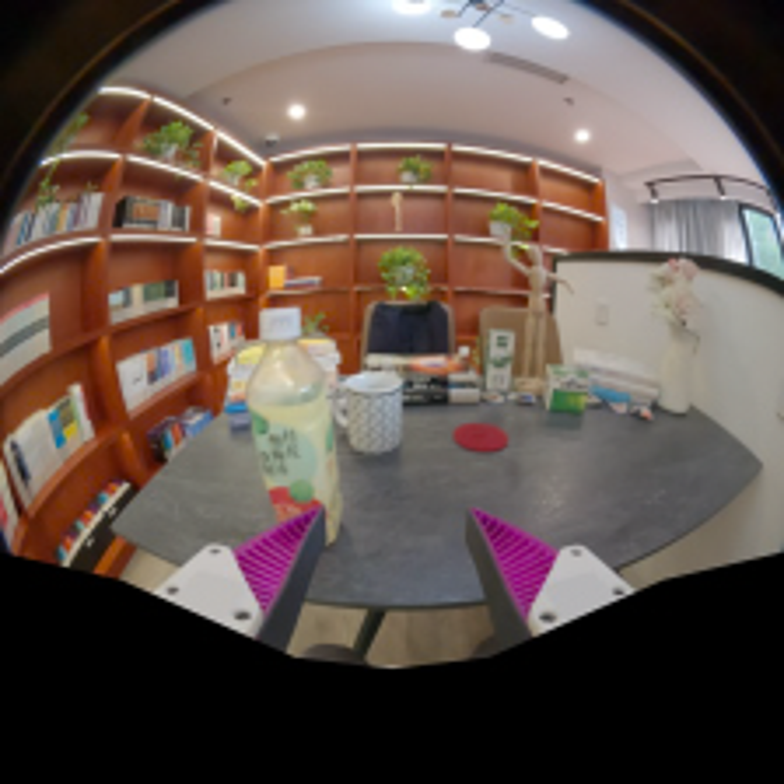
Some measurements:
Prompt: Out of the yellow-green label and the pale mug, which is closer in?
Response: yellow-green label

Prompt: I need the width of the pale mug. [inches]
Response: 3

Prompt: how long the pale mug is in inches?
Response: 5

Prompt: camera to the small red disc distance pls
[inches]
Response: 18

